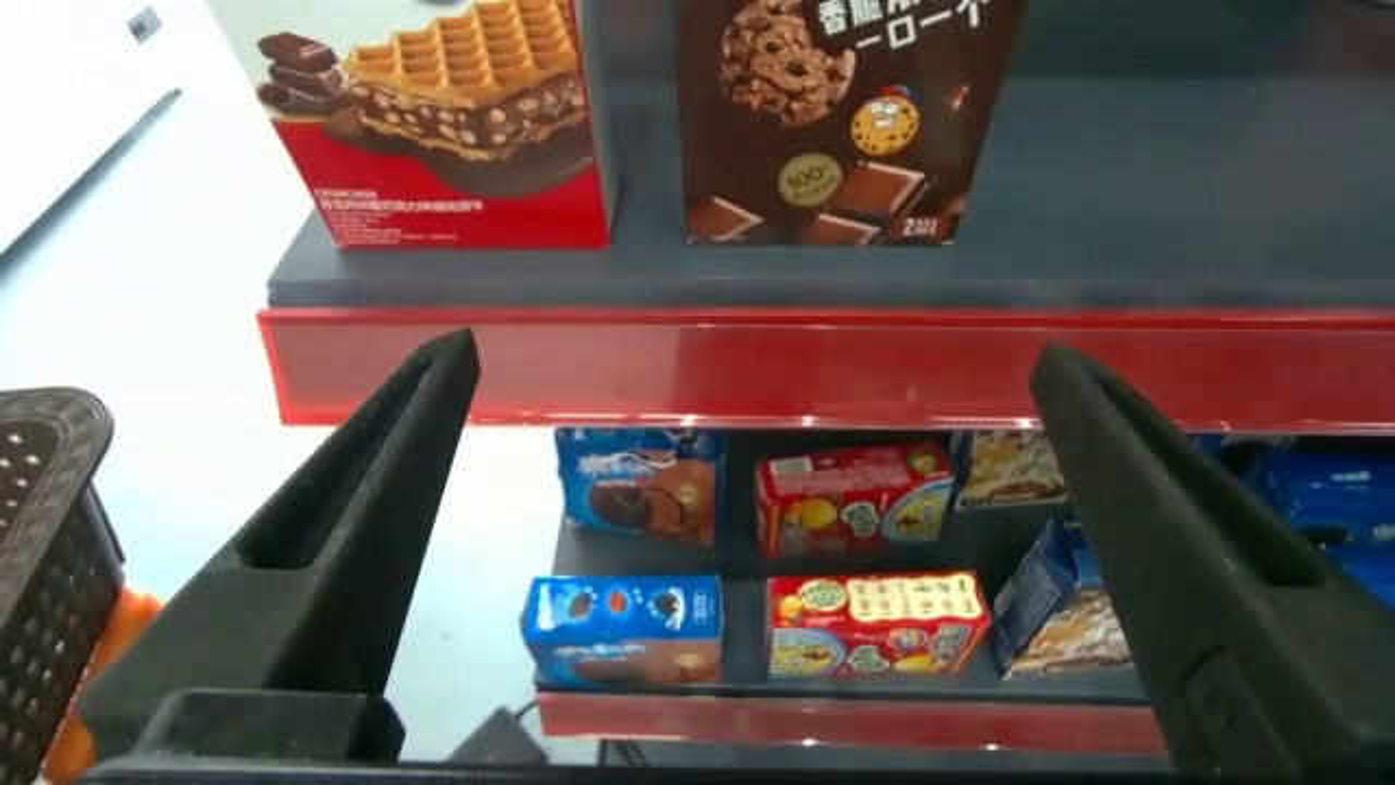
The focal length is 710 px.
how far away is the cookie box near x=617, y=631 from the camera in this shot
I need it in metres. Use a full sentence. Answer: Seen from the camera, the cookie box near x=617, y=631 lies at a depth of 0.477 m.
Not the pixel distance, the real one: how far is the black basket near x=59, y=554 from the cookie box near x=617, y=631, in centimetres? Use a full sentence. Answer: Going straight from the black basket near x=59, y=554 to the cookie box near x=617, y=631 covers 29.9 cm.
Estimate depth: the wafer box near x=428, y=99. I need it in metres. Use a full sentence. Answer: The distance from the camera to the wafer box near x=428, y=99 is 0.204 m.
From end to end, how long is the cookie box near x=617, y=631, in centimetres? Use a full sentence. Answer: Tip to tip, the cookie box near x=617, y=631 measures about 13.3 cm.
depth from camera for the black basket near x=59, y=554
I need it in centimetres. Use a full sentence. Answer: The camera sees the black basket near x=59, y=554 at a depth of 26.4 cm.
